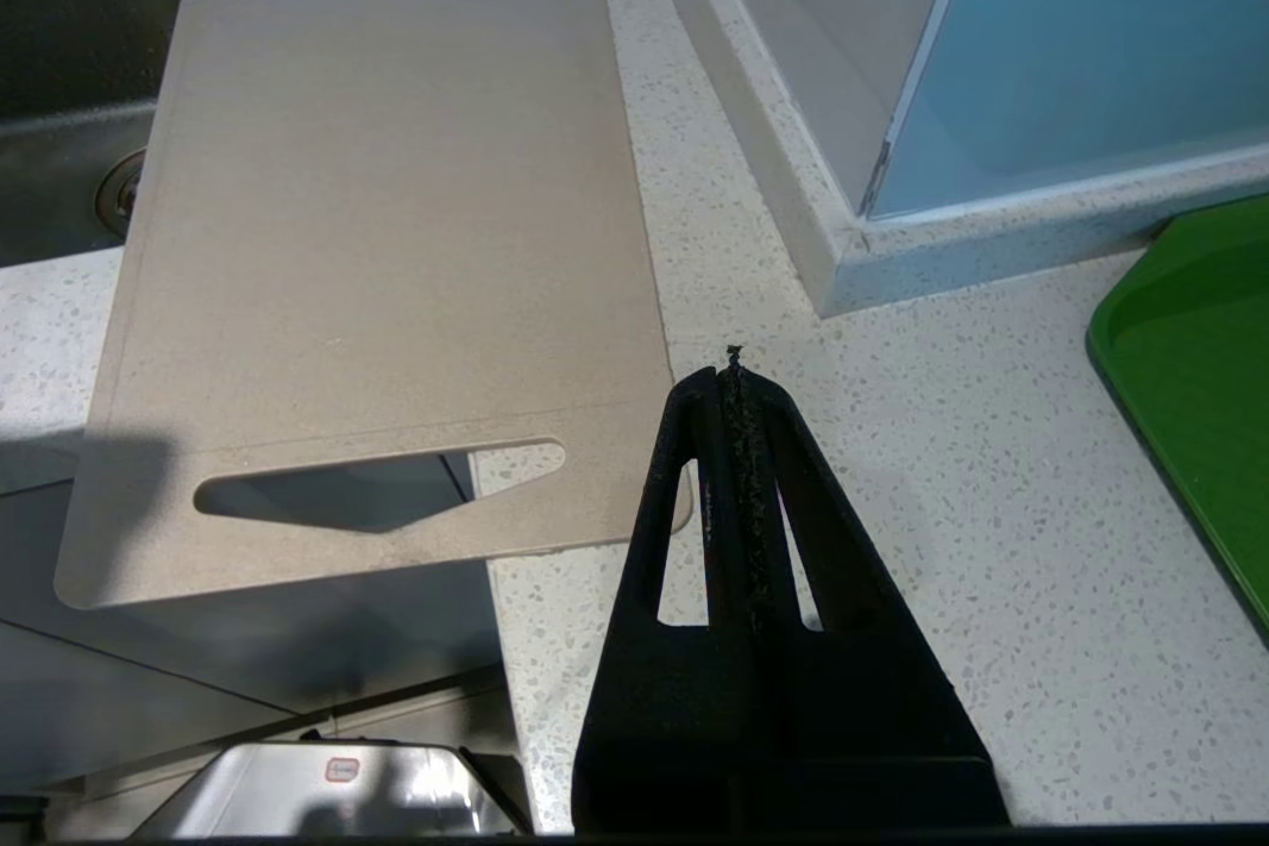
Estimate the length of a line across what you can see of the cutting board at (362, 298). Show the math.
Real size ≈ 25.2 cm
Endpoints: (115, 298), (657, 298)
Apparent size = 657 - 115 = 542 px
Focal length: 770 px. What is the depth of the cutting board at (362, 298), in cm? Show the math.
Depth = focal length * real size / apparent size = 770 * 25.2 / 542 = 35.8 cm
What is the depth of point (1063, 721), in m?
0.283
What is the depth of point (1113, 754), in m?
0.279
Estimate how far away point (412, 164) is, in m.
0.394
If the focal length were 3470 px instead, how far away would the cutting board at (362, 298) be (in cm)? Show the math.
Depth = focal length * real size / apparent size = 3470 * 25.2 / 542 = 161.3 cm
